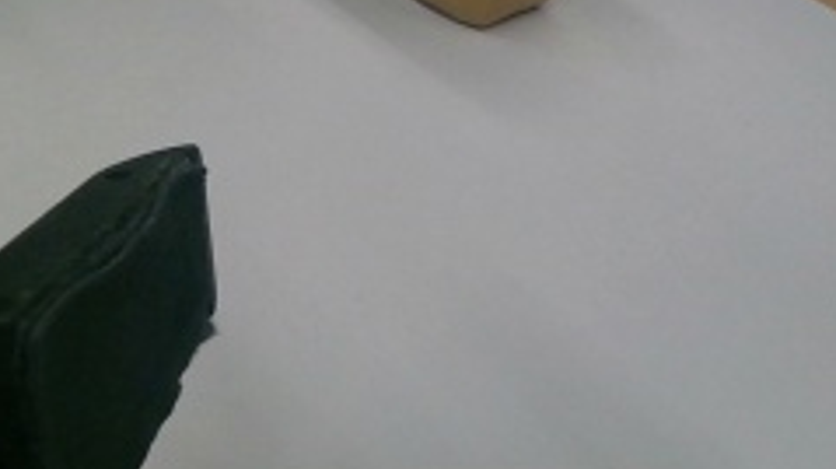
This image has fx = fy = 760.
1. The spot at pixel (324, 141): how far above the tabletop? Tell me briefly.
It's 0.000 m up.
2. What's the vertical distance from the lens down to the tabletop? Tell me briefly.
It's 0.147 m up.
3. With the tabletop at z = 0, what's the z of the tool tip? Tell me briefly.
The drop is 0.077 m.
